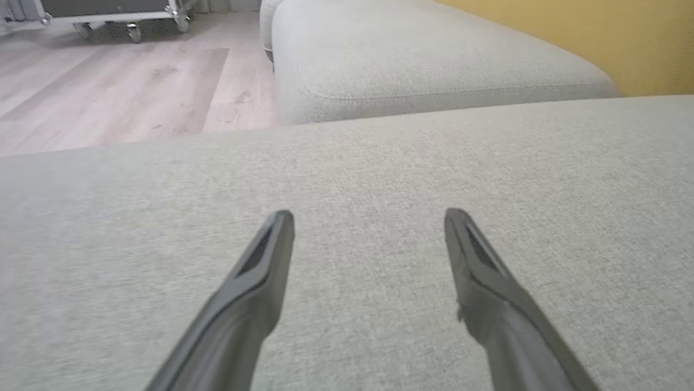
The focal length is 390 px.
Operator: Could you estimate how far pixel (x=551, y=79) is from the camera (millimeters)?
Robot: Roughly 599 mm.
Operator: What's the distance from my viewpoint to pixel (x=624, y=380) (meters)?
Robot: Roughly 0.140 m.
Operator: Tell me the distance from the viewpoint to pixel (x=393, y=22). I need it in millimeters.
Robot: Roughly 823 mm.
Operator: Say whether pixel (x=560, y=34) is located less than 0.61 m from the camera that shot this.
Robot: No.
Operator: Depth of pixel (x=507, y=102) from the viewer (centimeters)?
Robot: Roughly 59.1 cm.
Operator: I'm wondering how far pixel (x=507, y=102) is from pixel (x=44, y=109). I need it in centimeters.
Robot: Roughly 161.5 cm.
